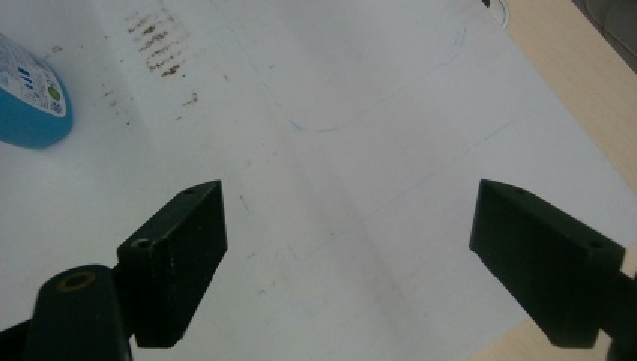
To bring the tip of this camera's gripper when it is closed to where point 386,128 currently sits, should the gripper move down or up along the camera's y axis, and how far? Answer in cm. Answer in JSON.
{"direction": "up", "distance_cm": 4.8}

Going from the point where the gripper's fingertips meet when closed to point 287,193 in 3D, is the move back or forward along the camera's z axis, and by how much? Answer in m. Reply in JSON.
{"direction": "forward", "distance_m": 0.142}

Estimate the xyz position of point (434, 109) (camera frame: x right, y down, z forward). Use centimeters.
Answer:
(9.6, -5.8, 26.7)

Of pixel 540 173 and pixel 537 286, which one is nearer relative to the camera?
pixel 537 286

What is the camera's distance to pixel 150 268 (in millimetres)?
65

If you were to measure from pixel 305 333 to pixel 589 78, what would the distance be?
0.336m

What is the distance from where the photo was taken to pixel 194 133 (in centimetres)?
26.4

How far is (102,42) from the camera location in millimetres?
280

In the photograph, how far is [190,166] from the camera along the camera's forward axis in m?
0.258

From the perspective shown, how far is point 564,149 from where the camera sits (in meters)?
0.261

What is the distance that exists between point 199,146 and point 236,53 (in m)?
0.087

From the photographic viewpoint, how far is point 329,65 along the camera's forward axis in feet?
0.902

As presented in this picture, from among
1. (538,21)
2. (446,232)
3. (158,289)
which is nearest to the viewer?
(158,289)

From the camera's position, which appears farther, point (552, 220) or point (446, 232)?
point (446, 232)

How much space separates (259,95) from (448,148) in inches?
6.27

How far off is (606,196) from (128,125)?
1.262 feet

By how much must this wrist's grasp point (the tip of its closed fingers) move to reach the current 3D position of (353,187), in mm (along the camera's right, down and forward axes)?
(19, -1, 142)

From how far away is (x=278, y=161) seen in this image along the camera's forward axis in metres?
0.259

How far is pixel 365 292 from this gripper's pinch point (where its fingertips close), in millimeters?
150

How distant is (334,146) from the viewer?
261 mm

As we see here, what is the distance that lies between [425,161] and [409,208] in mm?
40

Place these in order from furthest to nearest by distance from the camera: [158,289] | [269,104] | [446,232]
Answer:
[269,104] > [446,232] > [158,289]

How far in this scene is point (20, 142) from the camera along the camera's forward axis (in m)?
0.237

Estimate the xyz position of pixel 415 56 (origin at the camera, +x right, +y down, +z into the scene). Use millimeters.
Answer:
(83, -105, 277)

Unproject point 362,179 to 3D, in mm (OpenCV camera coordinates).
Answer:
(35, 0, 256)

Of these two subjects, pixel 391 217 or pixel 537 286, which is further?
pixel 391 217
